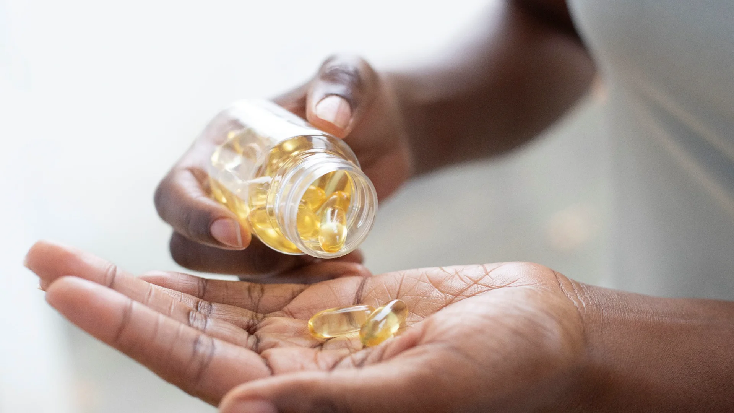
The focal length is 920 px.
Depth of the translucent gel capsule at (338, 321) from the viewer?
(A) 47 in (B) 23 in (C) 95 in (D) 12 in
(D) 12 in
